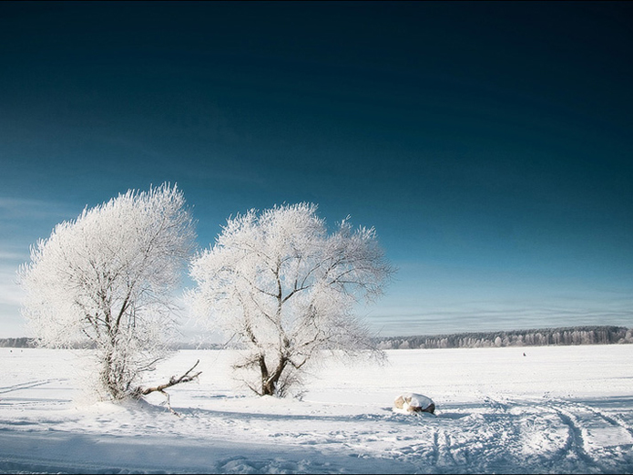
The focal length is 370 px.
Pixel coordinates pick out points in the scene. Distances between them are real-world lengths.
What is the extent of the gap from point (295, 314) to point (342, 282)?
2.47m

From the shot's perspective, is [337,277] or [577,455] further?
[337,277]

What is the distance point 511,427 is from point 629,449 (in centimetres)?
341

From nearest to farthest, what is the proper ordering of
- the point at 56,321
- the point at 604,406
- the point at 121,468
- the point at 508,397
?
the point at 121,468 → the point at 56,321 → the point at 604,406 → the point at 508,397

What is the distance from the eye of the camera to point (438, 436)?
935 centimetres

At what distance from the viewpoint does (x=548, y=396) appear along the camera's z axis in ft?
64.9

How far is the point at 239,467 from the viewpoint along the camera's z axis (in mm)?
6407

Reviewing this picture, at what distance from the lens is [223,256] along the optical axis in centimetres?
1581

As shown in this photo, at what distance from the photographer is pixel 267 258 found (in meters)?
16.0

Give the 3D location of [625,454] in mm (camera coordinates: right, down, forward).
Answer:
(6483, 4567, 7751)

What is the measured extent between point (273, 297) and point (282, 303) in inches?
18.0

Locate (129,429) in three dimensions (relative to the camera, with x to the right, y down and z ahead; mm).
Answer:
(-4403, 4544, 8794)

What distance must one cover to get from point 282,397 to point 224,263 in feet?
20.6

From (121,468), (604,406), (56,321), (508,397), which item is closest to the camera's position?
(121,468)

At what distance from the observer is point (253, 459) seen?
6811mm

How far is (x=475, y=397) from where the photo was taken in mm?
20180

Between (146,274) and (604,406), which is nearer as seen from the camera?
(146,274)

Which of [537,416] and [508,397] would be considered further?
[508,397]

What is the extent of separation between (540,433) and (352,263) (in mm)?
8703

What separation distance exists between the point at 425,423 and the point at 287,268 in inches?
315

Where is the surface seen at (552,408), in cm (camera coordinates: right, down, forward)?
(961, 701, 1507)

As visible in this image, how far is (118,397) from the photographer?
11.7 metres

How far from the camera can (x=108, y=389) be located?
38.8ft
